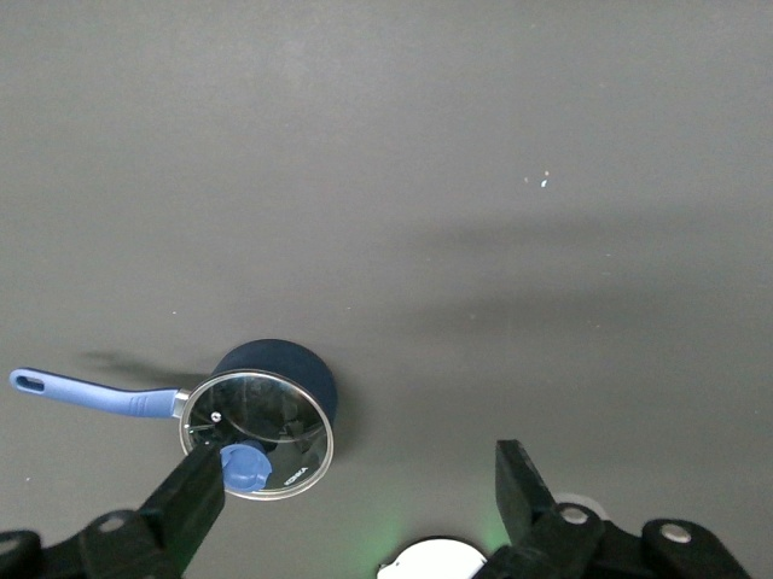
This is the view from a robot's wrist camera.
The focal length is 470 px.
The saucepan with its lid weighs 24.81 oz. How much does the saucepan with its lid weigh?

The saucepan with its lid weighs 24.81 oz.

Do I correct left or right to get aligned with the blue saucepan at (291, 362)? Tell me briefly.

Going by the photo, left.

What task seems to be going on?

Handling a saucepan or its lid

how far forward along the approach axis is the blue saucepan at (291, 362) relative to the finger tips
No need to be exact. Tell me briefly.

Around 0.37 m to go.

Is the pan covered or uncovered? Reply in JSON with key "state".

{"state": "covered"}

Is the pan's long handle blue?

Yes, the pan's long handle is blue.

